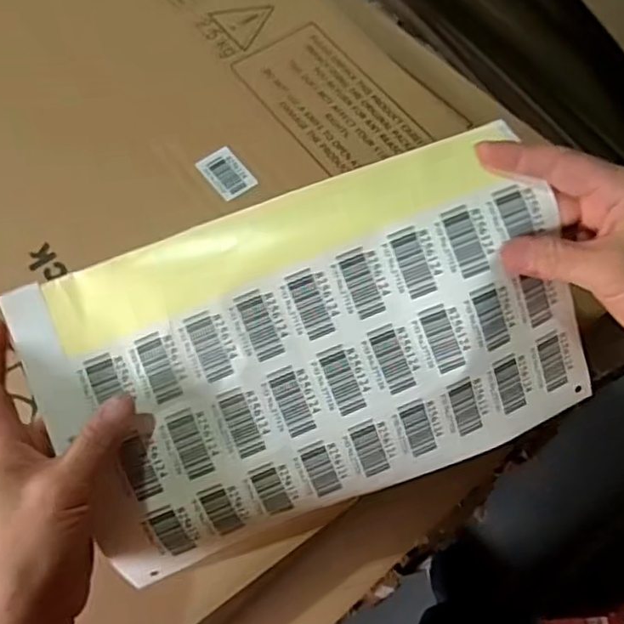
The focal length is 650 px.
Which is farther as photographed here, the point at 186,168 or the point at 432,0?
the point at 432,0

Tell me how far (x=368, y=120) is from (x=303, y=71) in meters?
0.075

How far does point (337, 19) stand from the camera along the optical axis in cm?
58.5

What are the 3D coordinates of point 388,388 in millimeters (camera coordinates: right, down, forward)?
(43, 43, 357)

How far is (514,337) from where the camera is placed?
0.365 meters

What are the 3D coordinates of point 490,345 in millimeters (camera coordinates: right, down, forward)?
(101, 19, 361)

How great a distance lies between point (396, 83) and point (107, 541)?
0.419 meters

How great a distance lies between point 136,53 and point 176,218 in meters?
0.171

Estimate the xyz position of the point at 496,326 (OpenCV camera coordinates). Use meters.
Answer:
(0.103, 0.008, 0.358)

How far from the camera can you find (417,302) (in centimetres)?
35.5

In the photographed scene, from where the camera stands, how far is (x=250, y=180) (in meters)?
0.516

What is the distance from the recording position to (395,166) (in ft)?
1.181

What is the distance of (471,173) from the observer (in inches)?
13.85

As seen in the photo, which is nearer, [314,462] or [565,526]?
[314,462]

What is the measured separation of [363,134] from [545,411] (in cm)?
27.1

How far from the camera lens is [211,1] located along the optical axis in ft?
1.956

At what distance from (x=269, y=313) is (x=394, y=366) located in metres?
0.075

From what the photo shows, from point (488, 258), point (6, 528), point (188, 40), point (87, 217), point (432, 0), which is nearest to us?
point (6, 528)

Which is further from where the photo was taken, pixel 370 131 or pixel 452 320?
pixel 370 131

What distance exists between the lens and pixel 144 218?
508 millimetres

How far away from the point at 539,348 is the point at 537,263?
5.9 cm

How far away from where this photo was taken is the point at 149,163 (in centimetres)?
52.6

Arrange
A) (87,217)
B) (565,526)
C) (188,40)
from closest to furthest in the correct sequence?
1. (87,217)
2. (188,40)
3. (565,526)
